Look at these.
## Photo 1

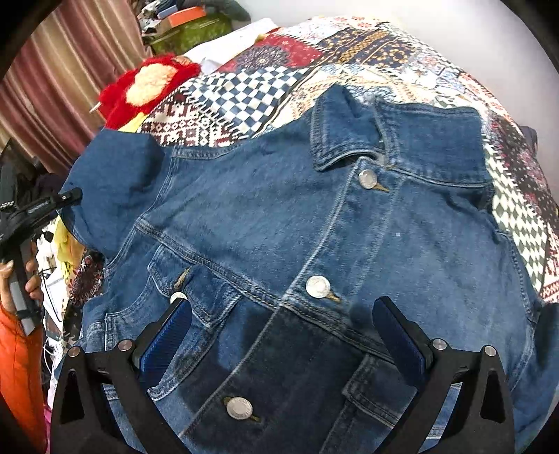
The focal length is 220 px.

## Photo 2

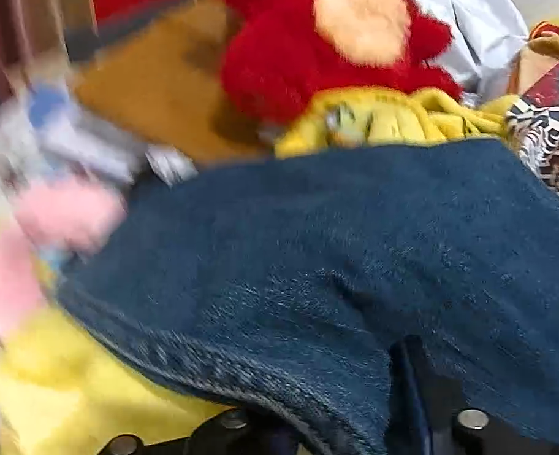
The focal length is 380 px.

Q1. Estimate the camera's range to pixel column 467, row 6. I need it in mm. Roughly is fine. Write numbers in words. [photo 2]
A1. five hundred seventy-five millimetres

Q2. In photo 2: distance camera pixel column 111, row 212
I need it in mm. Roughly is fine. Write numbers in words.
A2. three hundred thirty-seven millimetres

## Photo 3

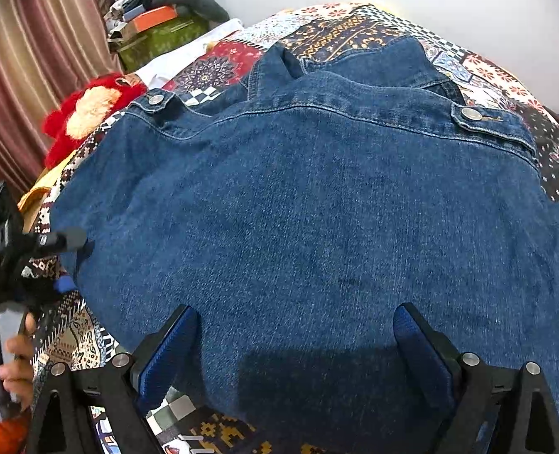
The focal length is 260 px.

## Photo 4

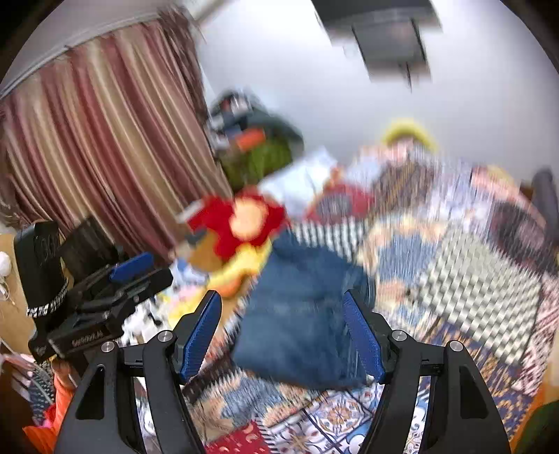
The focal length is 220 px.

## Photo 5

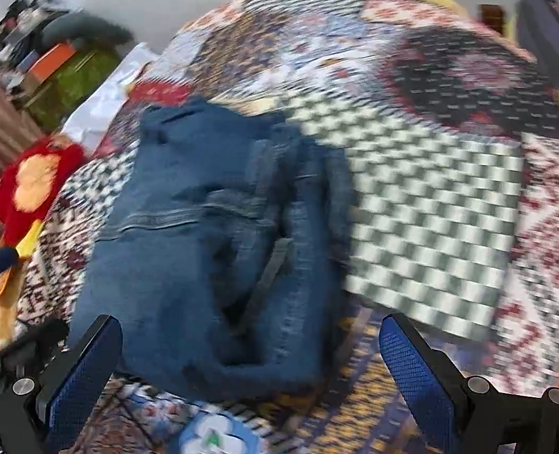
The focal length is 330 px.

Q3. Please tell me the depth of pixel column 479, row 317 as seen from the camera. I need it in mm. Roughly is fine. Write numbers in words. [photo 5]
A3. two hundred one millimetres

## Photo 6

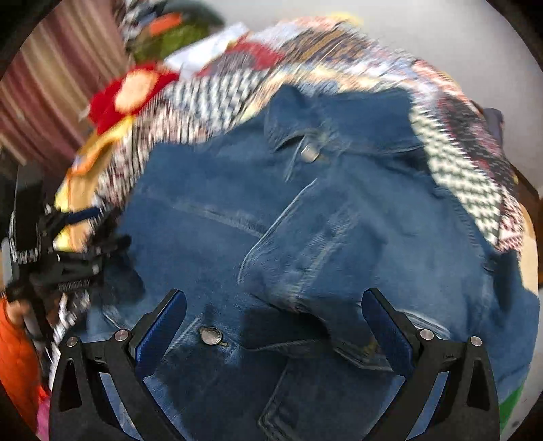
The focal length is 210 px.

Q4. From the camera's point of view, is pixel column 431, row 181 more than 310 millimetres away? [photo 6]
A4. no

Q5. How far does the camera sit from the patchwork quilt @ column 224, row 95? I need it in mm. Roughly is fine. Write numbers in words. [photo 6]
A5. three hundred nine millimetres

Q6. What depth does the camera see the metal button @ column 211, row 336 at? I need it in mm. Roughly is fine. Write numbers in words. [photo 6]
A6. one hundred forty-four millimetres

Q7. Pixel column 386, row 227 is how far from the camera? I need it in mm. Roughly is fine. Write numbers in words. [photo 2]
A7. one hundred fourteen millimetres

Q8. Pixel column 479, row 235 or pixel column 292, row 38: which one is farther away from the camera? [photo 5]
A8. pixel column 292, row 38

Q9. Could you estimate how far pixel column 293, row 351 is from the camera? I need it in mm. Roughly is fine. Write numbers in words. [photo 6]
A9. one hundred forty millimetres

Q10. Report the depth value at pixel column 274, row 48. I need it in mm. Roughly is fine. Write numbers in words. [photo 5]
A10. five hundred three millimetres

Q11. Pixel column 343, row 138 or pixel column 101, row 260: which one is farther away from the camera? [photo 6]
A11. pixel column 343, row 138

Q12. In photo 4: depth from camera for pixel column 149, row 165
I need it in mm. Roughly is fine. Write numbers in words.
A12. one thousand four hundred fifteen millimetres

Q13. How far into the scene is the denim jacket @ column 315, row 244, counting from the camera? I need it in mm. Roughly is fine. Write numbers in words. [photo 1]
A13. one hundred sixty millimetres

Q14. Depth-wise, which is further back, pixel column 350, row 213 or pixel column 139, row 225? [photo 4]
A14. pixel column 139, row 225

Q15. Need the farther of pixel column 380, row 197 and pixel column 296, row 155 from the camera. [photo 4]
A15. pixel column 296, row 155

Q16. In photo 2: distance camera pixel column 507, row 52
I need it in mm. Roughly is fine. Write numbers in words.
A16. five hundred fourteen millimetres

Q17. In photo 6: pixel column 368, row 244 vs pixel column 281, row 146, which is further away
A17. pixel column 281, row 146

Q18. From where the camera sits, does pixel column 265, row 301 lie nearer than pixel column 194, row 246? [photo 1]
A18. yes

